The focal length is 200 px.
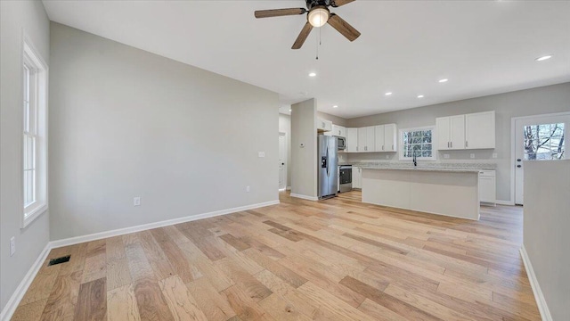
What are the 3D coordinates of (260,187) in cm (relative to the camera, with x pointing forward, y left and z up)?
(451, 55, -61)

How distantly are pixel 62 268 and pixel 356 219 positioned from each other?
148 inches

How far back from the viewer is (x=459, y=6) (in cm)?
213

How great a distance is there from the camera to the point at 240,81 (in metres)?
4.16

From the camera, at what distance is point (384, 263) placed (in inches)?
80.7

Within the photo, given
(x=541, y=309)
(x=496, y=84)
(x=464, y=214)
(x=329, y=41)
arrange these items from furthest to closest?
(x=496, y=84) → (x=464, y=214) → (x=329, y=41) → (x=541, y=309)

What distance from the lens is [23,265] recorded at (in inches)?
66.4

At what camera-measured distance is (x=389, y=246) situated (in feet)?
8.00

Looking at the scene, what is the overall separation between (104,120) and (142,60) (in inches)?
42.1

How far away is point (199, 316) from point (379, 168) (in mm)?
4272

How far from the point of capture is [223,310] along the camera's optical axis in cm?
142

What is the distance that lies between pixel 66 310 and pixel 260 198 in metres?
3.25

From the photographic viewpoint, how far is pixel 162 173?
3.20 meters

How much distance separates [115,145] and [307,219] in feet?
10.2

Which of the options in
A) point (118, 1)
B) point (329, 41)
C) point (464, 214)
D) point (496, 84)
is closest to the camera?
point (118, 1)

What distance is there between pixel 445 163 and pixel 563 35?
3675mm

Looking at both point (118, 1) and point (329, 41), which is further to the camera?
point (329, 41)

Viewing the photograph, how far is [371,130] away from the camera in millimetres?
6957

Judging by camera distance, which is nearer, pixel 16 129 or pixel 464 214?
pixel 16 129

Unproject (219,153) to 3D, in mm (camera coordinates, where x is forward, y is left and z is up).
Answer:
(3850, 1257, 128)

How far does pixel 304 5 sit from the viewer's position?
2.15 meters

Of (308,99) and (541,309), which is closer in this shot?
(541,309)

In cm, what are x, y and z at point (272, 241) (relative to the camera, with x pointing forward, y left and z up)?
(260, 16, -104)
